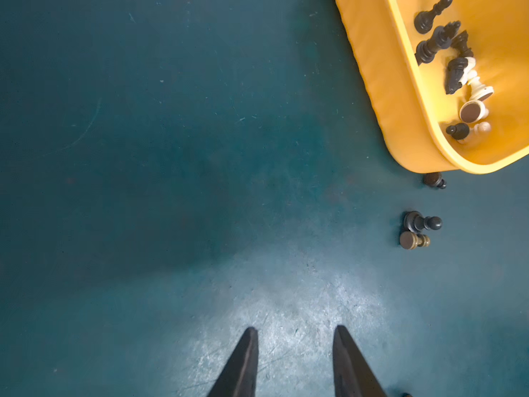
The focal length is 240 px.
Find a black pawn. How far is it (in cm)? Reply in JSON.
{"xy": [425, 17], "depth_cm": 23.7}
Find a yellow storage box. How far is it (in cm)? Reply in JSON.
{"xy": [511, 43], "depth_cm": 23.0}
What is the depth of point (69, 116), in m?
0.156
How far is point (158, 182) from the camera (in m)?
0.169
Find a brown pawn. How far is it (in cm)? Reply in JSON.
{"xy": [410, 239], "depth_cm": 21.7}
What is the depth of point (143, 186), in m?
0.166
